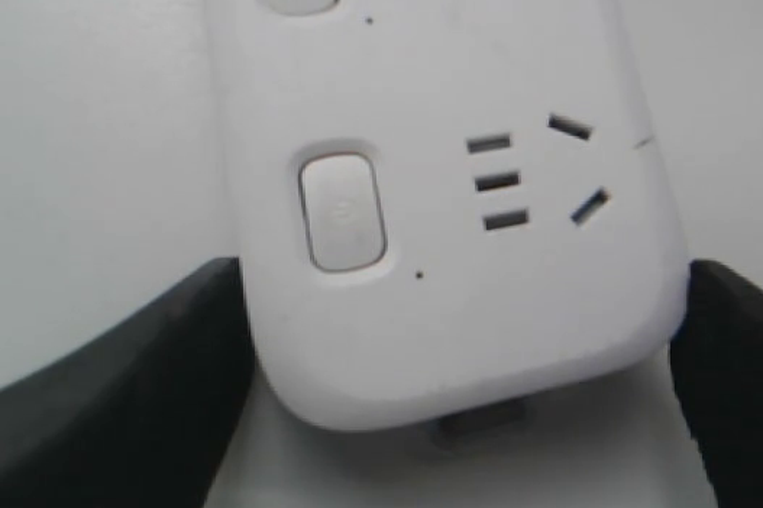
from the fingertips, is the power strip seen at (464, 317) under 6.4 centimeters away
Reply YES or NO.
YES
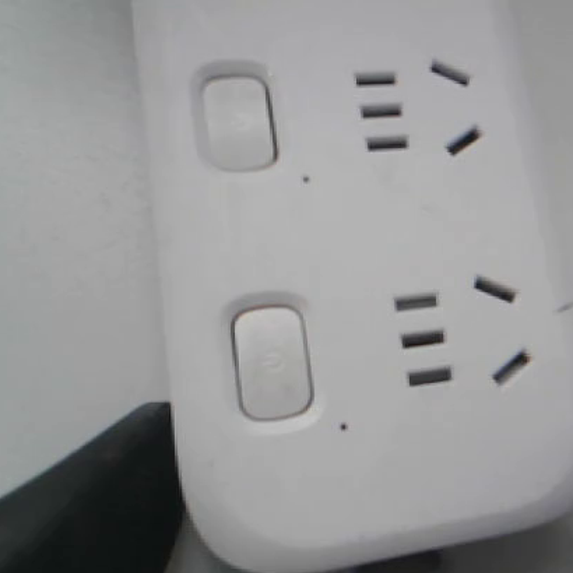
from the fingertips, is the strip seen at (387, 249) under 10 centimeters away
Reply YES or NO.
YES
